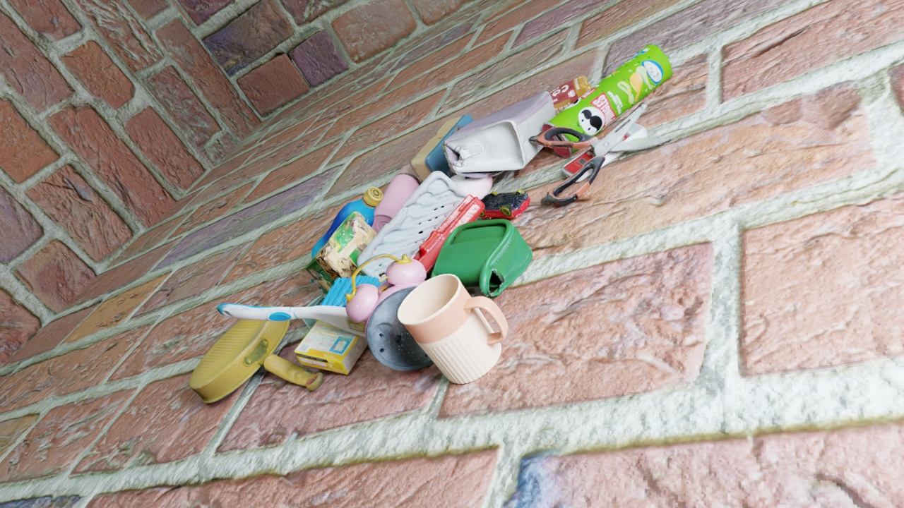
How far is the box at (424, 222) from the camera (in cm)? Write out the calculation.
Edge pixels: (370, 275), (488, 177)
Real span across the view ~ 23.6 cm
Span in pixels = sqrt((488 - 370)**2 + (275 - 177)**2) = 153 px
Focal length ~ 650 px
Depth = focal length * real span / span in pixels = 650 * 23.6 / 153 = 100.3 cm
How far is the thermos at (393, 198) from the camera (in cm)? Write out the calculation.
Edge pixels: (415, 171), (372, 226)
Real span across the view ~ 13.7 cm
Span in pixels = sqrt((415 - 372)**2 + (226 - 171)**2) = 70 px
Depth = focal length * real span / span in pixels = 650 * 13.7 / 70 = 127.2 cm
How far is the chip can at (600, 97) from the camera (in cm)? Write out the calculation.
Edge pixels: (545, 130), (657, 45)
Real span across the view ~ 23.6 cm
Span in pixels = sqrt((657 - 545)**2 + (130 - 45)**2) = 141 px
Depth = focal length * real span / span in pixels = 650 * 23.6 / 141 = 108.8 cm
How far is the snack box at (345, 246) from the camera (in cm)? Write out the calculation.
Edge pixels: (366, 221), (318, 284)
Real span across the view ~ 13.7 cm
Span in pixels = sqrt((366 - 318)**2 + (284 - 221)**2) = 79 px
Depth = focal length * real span / span in pixels = 650 * 13.7 / 79 = 112.7 cm
